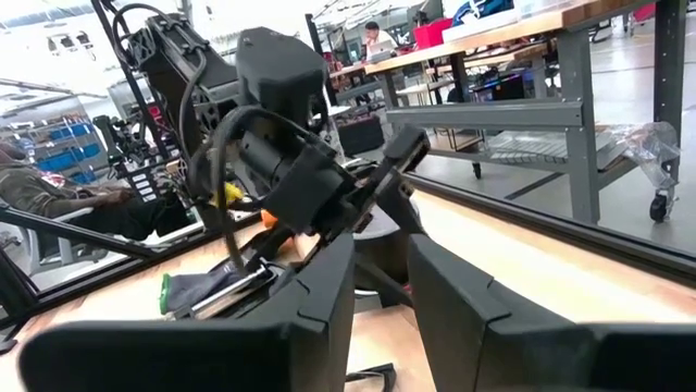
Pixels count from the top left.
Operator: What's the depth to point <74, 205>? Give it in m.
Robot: 2.28 metres.
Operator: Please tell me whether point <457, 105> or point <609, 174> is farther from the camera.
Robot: Point <457, 105>.
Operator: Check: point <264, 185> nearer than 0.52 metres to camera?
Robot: Yes.
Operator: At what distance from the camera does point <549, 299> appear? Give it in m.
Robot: 0.32 metres.
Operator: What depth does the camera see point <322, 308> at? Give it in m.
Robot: 0.06 metres.
